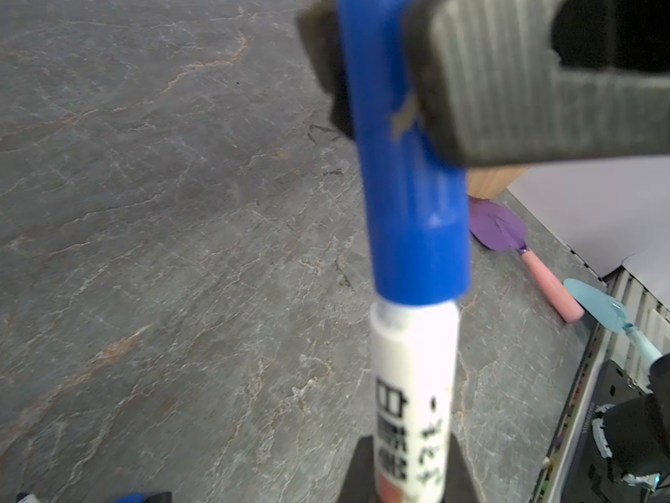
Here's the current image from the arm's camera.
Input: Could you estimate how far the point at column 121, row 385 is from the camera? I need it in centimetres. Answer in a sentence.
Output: Looking through the camera, the point at column 121, row 385 is about 26.1 cm away.
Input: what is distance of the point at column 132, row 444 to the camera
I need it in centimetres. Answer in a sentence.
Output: Relative to the camera, the point at column 132, row 444 sits at a depth of 24.5 cm.
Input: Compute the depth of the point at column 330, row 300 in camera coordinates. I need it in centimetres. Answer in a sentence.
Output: The point at column 330, row 300 appears at a camera distance of 33.8 cm.
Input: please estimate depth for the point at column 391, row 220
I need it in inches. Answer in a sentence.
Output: Along the camera's viewing axis, the point at column 391, row 220 is 1.6 in out.
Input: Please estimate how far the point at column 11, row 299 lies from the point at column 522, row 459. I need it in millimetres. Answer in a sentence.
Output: distance from the point at column 11, row 299 to the point at column 522, row 459 is roughly 400 mm
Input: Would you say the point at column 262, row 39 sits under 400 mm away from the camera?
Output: no
